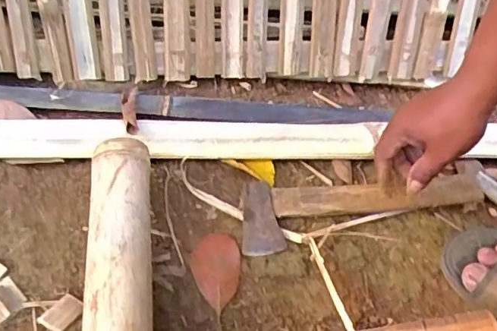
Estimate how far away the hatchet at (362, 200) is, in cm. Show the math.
Endpoints: (243, 222), (484, 197)
Real span ~ 27.4 cm
Apparent span = sqrt((484 - 243)**2 + (222 - 197)**2) = 242 px
Focal length ~ 540 px
Distance from the camera = focal length * real span / apparent span = 540 * 27.4 / 242 = 61.1 cm
